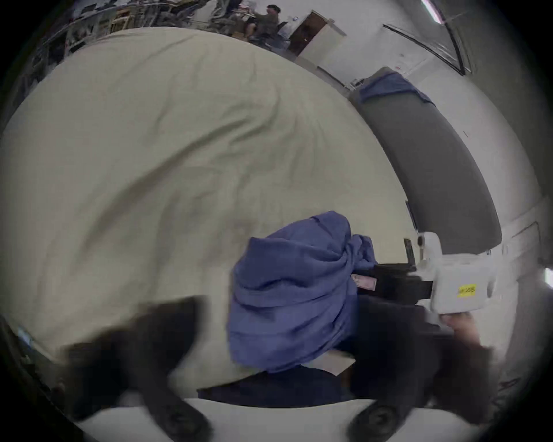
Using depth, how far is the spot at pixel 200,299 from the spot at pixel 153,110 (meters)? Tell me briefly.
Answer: Best guess: 0.293 m.
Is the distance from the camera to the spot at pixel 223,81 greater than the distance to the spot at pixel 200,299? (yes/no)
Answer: yes
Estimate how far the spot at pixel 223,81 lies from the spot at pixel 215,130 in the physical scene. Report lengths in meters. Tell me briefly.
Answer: Roughly 0.216 m.
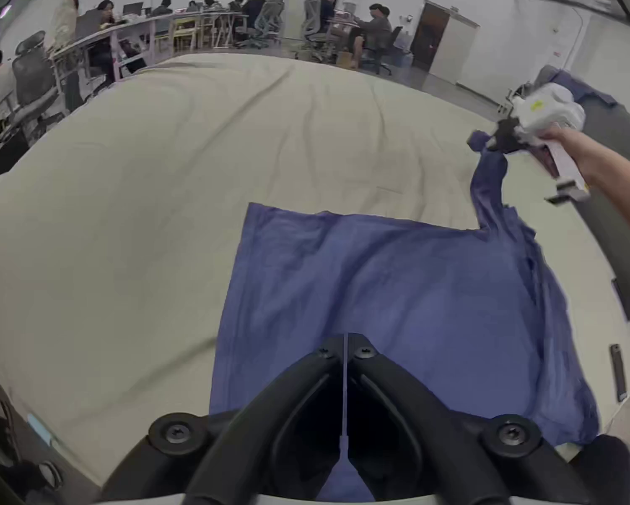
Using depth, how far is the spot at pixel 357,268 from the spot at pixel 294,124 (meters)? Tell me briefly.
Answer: Best guess: 0.359 m.
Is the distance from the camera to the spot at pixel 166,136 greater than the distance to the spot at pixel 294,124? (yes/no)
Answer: no
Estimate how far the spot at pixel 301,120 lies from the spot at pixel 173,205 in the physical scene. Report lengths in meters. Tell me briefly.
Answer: Roughly 0.335 m.
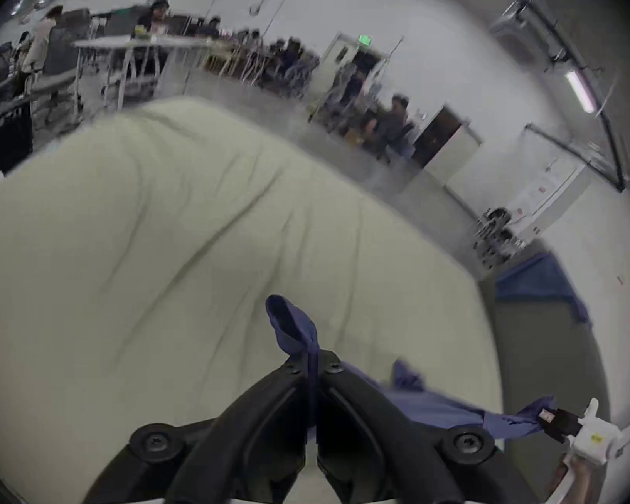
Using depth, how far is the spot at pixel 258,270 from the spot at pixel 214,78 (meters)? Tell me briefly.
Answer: Best guess: 4.400 m.
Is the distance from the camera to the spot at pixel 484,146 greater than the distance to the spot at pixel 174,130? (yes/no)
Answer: yes
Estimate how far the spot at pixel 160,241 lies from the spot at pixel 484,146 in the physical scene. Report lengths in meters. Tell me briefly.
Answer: Roughly 7.788 m.
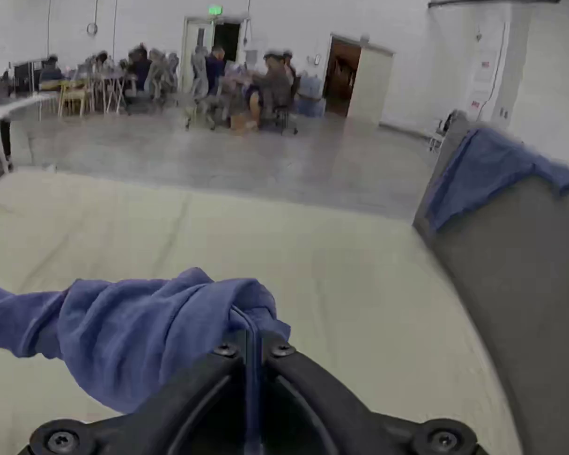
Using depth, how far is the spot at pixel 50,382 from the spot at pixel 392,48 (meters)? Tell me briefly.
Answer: Best guess: 7.653 m.
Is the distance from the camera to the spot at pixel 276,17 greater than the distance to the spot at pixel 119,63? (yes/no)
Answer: yes
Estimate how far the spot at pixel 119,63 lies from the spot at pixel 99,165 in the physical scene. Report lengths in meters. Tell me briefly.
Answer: Roughly 3.216 m.
